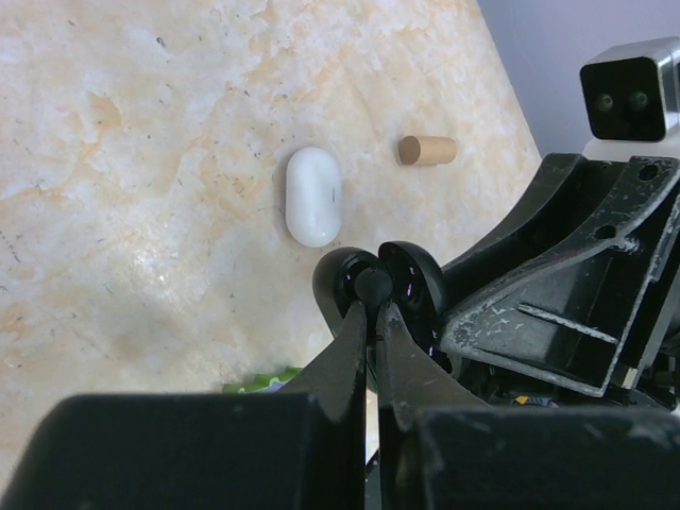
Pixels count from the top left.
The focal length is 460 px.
Query: Depth reading at the surface at (489,310)? [m]
Result: 0.164
Query: Depth reading at the surface at (251,61)? [m]
Result: 0.311
Query: Depth reading at the surface at (400,282)? [m]
Result: 0.165
Query: Depth reading at the surface at (514,194)? [m]
Result: 0.502
Query: Depth reading at the surface at (559,181)? [m]
Result: 0.211
Query: Depth reading at the surface at (491,158)? [m]
Result: 0.481
Query: Tell me the distance from the viewpoint to the surface at (470,219). [m]
Result: 0.443
